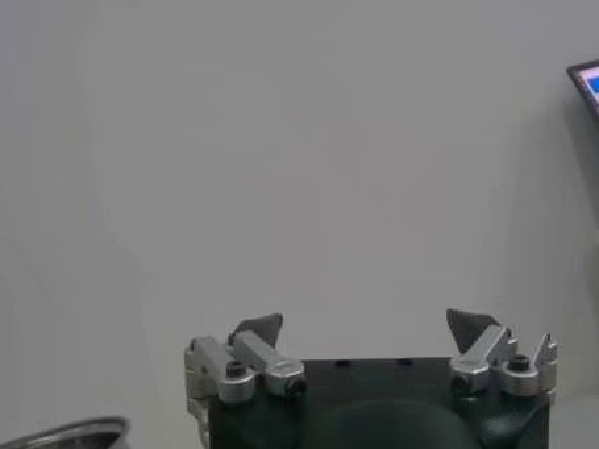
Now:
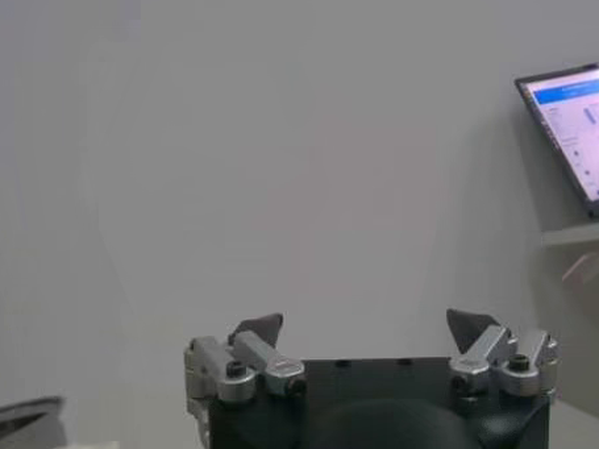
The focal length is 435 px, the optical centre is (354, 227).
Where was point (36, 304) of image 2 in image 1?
[93, 317]
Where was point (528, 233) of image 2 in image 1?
[585, 231]
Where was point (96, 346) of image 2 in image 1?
[151, 357]
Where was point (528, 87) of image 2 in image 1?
[582, 75]
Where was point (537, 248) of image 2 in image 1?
[596, 246]
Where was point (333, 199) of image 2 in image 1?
[378, 203]
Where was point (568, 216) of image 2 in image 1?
out of view
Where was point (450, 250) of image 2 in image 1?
[502, 252]
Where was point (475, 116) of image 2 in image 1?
[525, 109]
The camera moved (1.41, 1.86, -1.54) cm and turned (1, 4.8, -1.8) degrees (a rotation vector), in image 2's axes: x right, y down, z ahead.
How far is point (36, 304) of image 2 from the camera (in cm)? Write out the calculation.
In image 1: (93, 317)
Lens distortion: small
With the camera's turn undone = (93, 317) rotated by (-1, -4.8, 1.8) degrees = (36, 321)
Disparity in y = 321 - 304 = 17 px
Pixels from centre = 321 - 227 = 94 px
Depth = (focal length * move down - pixels from centre * move ahead) / disparity = (435 * 1.86 - 94 * (-1.54)) / 17 = (809.1 - (-144.76)) / 17 = 953.86 / 17 = 56.1 cm
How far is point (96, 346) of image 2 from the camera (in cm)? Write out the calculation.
In image 1: (151, 357)
Lens distortion: small
With the camera's turn undone = (151, 357) rotated by (-1, -4.8, 1.8) degrees = (99, 364)
Disparity in y = 364 - 346 = 18 px
Pixels from centre = 364 - 227 = 137 px
Depth = (focal length * move down - pixels from centre * move ahead) / disparity = (435 * 1.86 - 137 * (-1.54)) / 18 = (809.1 - (-210.98)) / 18 = 1020.08 / 18 = 56.7 cm
